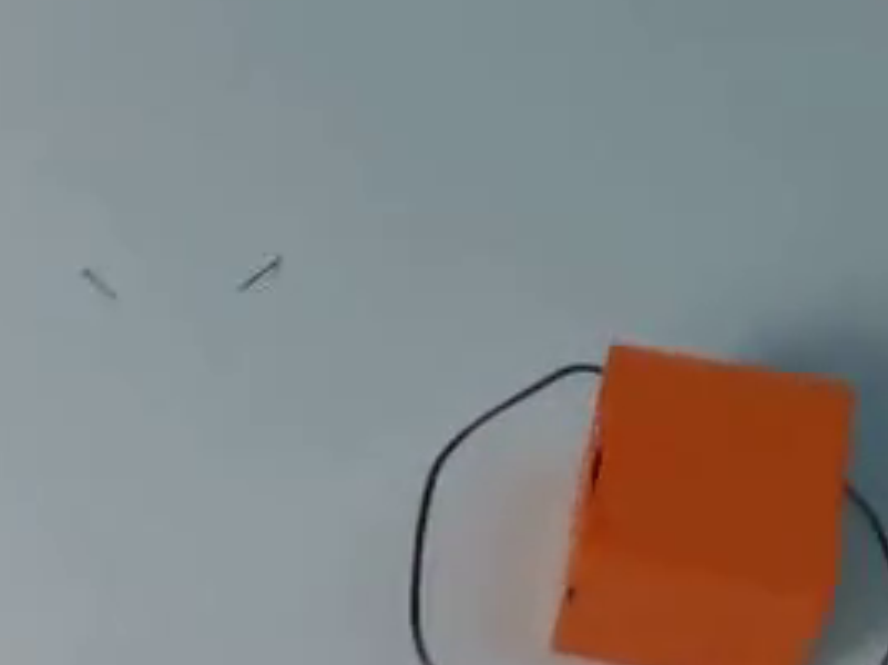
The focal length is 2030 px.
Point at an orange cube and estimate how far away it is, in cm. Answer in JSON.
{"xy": [706, 553], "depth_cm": 39.6}
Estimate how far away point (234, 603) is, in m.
0.451
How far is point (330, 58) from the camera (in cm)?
53.3
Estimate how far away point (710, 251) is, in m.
0.499
